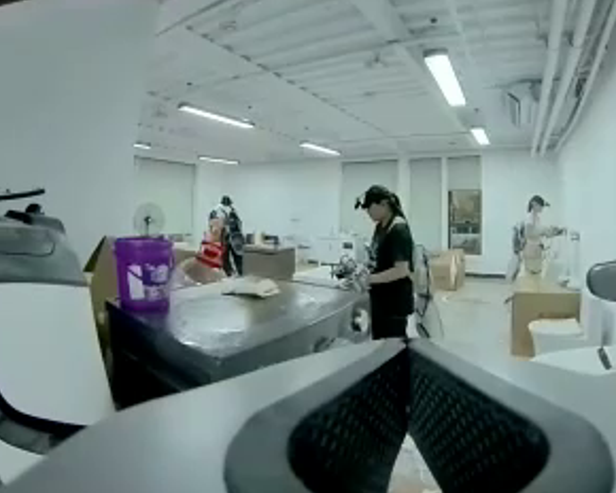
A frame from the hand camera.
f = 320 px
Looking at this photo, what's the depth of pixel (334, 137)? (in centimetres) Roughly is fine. 504 cm
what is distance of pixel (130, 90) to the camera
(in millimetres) 1673 mm
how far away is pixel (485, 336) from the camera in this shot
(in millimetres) 3160 mm
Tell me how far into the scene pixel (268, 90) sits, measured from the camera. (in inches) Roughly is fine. 147 in
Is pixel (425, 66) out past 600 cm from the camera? no
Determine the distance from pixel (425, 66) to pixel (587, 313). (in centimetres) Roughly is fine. 261 cm
